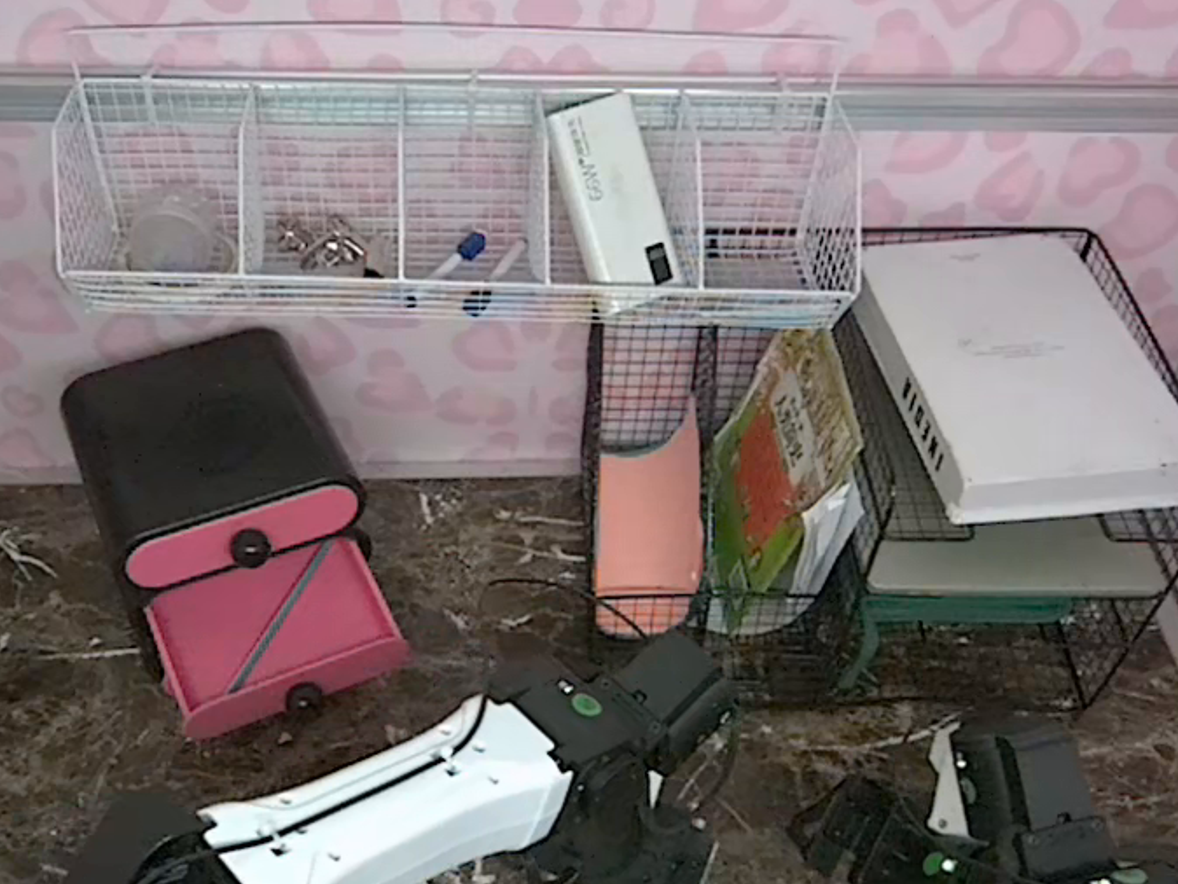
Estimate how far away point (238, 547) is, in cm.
97.1
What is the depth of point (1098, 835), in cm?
69.2
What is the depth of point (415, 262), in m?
1.02
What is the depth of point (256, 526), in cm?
97.5
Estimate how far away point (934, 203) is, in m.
1.07
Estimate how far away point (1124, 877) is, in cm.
65.2
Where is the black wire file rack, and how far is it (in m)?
(740, 502), 1.110 m
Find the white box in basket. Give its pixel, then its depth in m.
(619, 210), 0.935 m
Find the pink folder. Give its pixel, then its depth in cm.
(647, 507), 111.2 cm
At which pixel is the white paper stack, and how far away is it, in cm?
(1037, 395), 93.7 cm
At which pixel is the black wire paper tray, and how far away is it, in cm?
(1105, 573), 92.3 cm
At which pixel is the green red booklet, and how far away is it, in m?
(790, 465), 1.034 m
